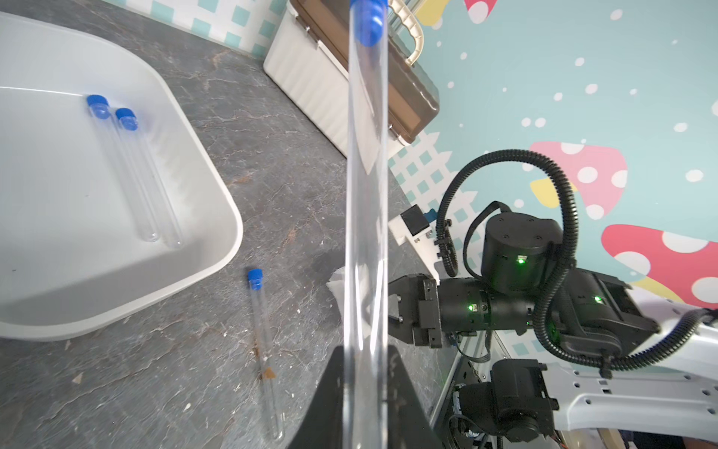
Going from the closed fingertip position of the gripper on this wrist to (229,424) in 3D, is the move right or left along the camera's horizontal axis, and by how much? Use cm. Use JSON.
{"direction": "left", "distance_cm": 11.7}

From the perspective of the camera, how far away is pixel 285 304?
1.015 feet

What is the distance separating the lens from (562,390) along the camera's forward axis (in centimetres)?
33.7

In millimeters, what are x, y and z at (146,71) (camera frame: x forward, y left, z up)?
(260, 225, 143)

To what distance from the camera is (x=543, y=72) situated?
54.0cm

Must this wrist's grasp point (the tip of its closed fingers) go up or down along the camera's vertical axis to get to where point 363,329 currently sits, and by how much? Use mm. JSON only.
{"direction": "up", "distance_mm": 17}

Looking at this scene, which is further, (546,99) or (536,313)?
(546,99)

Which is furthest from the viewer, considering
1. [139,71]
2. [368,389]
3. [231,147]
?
[231,147]

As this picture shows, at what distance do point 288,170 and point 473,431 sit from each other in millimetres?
501

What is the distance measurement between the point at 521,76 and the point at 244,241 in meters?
0.652

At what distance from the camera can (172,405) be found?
0.202 metres

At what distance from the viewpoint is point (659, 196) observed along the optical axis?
0.475 metres

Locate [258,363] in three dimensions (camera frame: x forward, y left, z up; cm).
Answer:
(25.9, 10.7, -14.0)

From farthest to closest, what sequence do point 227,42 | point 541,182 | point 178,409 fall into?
1. point 541,182
2. point 227,42
3. point 178,409

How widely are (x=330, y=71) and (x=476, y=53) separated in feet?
1.240

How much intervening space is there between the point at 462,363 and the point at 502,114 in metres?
0.523

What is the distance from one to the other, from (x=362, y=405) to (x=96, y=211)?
0.289 m

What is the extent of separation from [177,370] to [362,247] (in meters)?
0.235

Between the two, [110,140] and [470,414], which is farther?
[470,414]

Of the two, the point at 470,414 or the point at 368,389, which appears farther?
the point at 470,414

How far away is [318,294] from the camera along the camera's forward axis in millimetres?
350

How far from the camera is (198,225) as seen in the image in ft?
0.898

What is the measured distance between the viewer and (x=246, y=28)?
52.0 cm

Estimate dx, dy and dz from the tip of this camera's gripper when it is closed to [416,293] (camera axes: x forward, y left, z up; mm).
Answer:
(183, -61, -27)

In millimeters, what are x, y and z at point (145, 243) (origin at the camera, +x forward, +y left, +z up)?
(240, 208, -23)

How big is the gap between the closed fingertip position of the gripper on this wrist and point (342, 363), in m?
0.016

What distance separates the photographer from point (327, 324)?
0.337m
